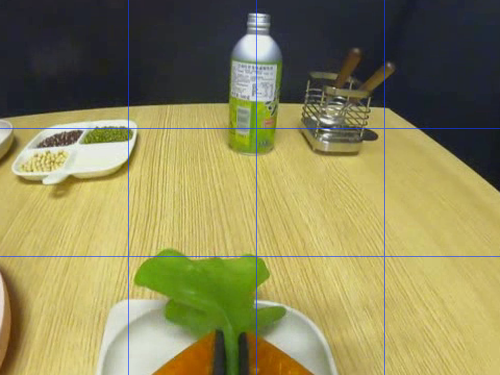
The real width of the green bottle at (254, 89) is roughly 6.5 cm.
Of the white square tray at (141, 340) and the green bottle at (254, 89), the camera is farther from the green bottle.
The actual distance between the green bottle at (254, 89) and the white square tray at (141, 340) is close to 34.7 cm.
